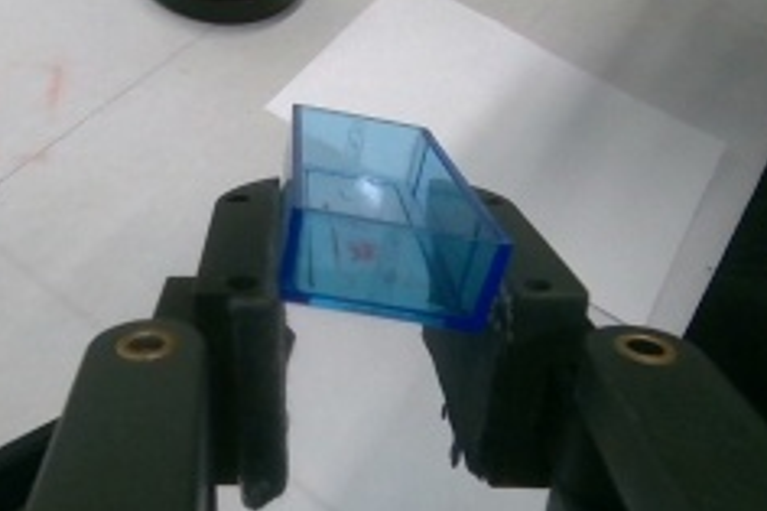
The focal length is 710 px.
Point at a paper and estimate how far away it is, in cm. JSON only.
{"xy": [602, 167], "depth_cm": 26.1}
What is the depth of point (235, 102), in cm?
25.1
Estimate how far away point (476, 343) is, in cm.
9.3
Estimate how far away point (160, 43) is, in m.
0.260
